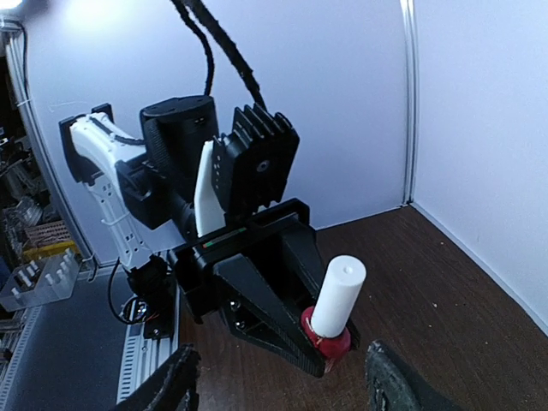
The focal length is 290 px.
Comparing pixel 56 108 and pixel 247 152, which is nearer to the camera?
pixel 247 152

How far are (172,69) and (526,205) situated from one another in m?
0.821

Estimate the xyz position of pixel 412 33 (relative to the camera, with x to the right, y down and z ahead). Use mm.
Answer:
(368, -465, 644)

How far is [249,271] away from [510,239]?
2.081 ft

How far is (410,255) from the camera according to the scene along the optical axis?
65.6 cm

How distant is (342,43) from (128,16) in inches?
20.39

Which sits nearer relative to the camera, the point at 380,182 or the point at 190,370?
the point at 190,370

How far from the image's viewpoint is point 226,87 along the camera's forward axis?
634 mm

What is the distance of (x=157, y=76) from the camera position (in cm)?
58.1

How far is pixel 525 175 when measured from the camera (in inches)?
17.12

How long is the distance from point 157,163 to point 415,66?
0.759 metres

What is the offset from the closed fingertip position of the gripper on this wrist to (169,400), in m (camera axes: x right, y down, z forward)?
(-0.032, -0.001, -0.029)

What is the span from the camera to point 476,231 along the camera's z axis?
0.610m

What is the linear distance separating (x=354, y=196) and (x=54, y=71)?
2.921 ft

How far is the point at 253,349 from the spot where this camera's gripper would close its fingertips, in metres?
0.466

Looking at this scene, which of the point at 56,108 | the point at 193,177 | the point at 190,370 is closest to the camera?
the point at 190,370

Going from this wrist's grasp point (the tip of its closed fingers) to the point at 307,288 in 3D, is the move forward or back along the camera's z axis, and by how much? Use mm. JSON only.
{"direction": "forward", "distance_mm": 75}

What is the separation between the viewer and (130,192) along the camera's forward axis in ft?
0.884

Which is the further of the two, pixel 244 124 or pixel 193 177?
pixel 193 177

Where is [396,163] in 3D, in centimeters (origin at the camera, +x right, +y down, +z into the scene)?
(36.5, -12.1, 83.8)

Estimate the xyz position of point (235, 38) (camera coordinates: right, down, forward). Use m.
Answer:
(-0.098, -0.374, 0.584)

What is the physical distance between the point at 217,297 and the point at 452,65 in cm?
72.0

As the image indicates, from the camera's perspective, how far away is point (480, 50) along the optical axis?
18.14 inches

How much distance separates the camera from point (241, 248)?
0.542 ft

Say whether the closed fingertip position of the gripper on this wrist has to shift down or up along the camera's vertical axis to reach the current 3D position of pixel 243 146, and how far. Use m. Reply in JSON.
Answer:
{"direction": "up", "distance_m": 0.077}

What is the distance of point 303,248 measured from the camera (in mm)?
169

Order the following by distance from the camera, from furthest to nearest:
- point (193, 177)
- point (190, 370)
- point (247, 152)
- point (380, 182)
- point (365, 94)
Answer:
point (380, 182), point (365, 94), point (193, 177), point (247, 152), point (190, 370)
